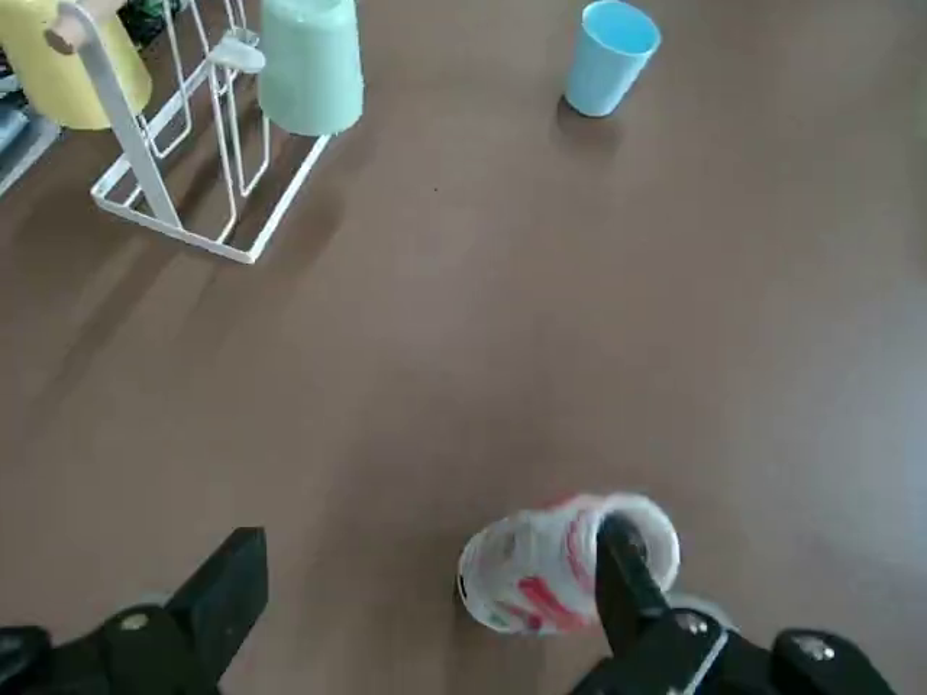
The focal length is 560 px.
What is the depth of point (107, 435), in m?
0.368
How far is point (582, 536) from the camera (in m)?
0.214
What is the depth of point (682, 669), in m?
0.083
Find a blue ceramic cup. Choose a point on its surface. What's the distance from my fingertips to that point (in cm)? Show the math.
Where the fingertips would meet: pixel (436, 537), depth ~ 15.6 cm
Blue ceramic cup: pixel (600, 86), depth ~ 54.9 cm
Forward = object depth - fingertip depth = 54.9 - 15.6 = 39.3 cm
Right of the fingertips ~ 14.0 cm
Down from the fingertips ~ -31.5 cm
Distance = sqrt(forward**2 + right**2 + down**2) = sqrt(39.3**2 + 14.0**2 + (-31.5)**2) = 52.3 cm
